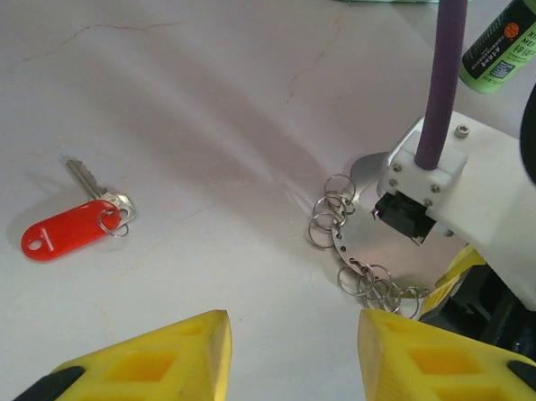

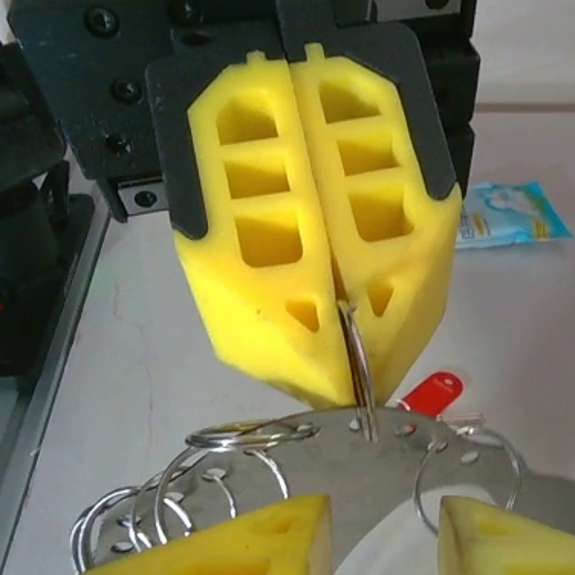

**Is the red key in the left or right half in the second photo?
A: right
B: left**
A

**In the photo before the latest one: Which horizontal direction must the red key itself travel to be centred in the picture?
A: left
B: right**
B

